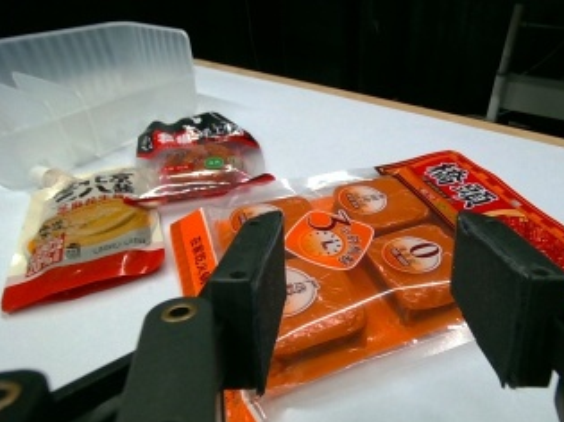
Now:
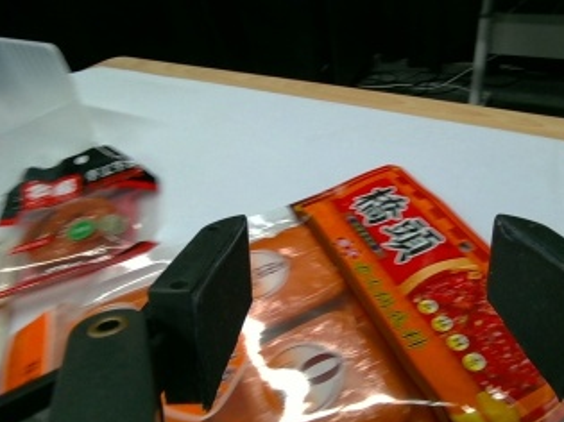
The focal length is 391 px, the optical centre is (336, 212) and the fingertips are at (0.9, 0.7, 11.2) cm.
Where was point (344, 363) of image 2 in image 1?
[441, 250]
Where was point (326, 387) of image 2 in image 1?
[430, 260]
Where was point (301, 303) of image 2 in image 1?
[401, 218]
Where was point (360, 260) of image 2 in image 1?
[438, 202]
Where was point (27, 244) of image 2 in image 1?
[171, 167]
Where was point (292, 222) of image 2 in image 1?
[380, 176]
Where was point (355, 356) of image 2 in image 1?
[446, 248]
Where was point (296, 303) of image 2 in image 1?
[397, 217]
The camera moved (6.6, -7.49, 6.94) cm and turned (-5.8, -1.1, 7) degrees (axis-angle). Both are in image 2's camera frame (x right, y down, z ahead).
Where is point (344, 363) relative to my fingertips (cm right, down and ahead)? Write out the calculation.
Match in image 1: (441, 250)
Lens distortion: small
Corrected for the turn = (441, 250) rotated by (5.8, 1.1, -7) degrees = (450, 197)
Shift in y = 197 − 363 = -166 px
Pixels from centre = 197 − 212 = -15 px
Depth = (focal length × move down − pixels from centre × move ahead) ÷ shift = (391 × (-7.49) − (-15) × 6.94) ÷ (-166) = (-2928.59 − (-104.1)) ÷ (-166) = -2824.49 ÷ (-166) = 17.0 cm
Right of the camera = (x − centre x) × depth ÷ focal length = (344 − 336) × 17.0 ÷ 391 = 0.3 cm
Down from the camera = (y − centre y) × depth ÷ focal length = (363 − 212) × 17.0 ÷ 391 = 6.6 cm
From the fingertips = (right, down, depth) − fingertips = (0.3, 6.6, 17.0) − (0.9, 0.7, 11.2) = (-0.6, 5.9, 5.8) cm
Between the fingers? no
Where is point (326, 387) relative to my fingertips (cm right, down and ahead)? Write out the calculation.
Match in image 1: (430, 260)
Lens distortion: small
Corrected for the turn = (430, 260) rotated by (5.8, 1.1, -7) degrees = (440, 208)
Shift in y = 208 − 387 = -179 px
Pixels from centre = 208 − 212 = -4 px
Depth = (focal length × move down − pixels from centre × move ahead) ÷ shift = (391 × (-7.49) − (-4) × 6.94) ÷ (-179) = (-2928.59 − (-27.76)) ÷ (-179) = -2900.83 ÷ (-179) = 16.2 cm
Right of the camera = (x − centre x) × depth ÷ focal length = (326 − 336) × 16.2 ÷ 391 = -0.4 cm
Down from the camera = (y − centre y) × depth ÷ focal length = (387 − 212) × 16.2 ÷ 391 = 7.3 cm
From the fingertips = (right, down, depth) − fingertips = (-0.4, 7.3, 16.2) − (0.9, 0.7, 11.2) = (-1.3, 6.6, 5.0) cm
Between the fingers? no
